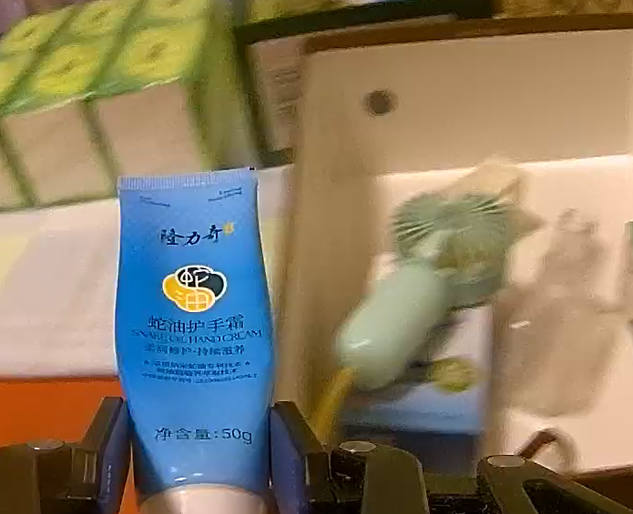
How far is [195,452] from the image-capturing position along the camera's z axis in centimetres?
13.0

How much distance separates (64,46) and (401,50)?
325 mm

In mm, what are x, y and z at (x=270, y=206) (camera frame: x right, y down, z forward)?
(-34, -38, 505)

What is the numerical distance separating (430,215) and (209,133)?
0.766 ft

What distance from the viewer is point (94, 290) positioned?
1.489 feet

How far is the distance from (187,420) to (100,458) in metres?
0.03

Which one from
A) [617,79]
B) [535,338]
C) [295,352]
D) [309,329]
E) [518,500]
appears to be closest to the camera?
[518,500]

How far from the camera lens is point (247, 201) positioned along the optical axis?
18.6cm

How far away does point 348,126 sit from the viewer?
487 mm

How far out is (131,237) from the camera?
0.17 meters

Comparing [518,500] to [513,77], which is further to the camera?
[513,77]

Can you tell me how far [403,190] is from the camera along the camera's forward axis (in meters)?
0.49

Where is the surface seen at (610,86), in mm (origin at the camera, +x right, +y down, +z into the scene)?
(217, -121, 455)

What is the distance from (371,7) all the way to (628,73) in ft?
0.64

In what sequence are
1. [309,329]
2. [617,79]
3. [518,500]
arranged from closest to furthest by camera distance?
[518,500]
[309,329]
[617,79]

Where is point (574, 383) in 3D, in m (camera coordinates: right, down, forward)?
(0.139, 0.066, 0.343)

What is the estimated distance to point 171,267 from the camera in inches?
6.58

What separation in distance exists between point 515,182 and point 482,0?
151mm

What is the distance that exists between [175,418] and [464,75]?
38.2 cm

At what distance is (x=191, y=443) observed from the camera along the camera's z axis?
0.13 m

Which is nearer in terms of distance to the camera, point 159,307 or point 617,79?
point 159,307

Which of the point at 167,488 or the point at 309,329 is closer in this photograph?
the point at 167,488

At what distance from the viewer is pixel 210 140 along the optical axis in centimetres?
52.3
